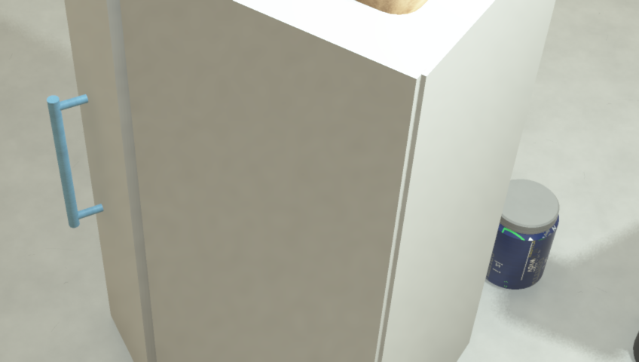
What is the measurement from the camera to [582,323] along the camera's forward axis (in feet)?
4.094

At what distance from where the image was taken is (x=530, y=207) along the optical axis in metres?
1.218

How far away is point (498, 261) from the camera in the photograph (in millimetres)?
1247

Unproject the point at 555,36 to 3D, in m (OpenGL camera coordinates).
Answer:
(0.367, 0.224, -1.640)

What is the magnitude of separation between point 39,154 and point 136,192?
52.5 centimetres

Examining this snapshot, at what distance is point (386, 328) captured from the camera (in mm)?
848

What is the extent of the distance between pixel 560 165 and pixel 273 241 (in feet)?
2.276

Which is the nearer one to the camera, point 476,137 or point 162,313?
point 476,137

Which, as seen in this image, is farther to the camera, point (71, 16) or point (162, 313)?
point (162, 313)

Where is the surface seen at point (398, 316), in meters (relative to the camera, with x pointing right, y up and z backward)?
(0.064, -0.111, -0.864)

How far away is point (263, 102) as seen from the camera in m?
0.754

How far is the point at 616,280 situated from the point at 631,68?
1.407 ft

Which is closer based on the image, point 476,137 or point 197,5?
point 197,5

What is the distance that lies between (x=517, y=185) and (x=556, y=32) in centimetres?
49.1

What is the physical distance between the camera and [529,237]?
1.208 m

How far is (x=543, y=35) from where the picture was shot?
89.6 cm

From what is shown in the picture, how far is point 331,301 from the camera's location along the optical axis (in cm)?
85.6

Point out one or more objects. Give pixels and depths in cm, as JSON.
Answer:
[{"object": "jar", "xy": [524, 235], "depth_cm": 120.8}]
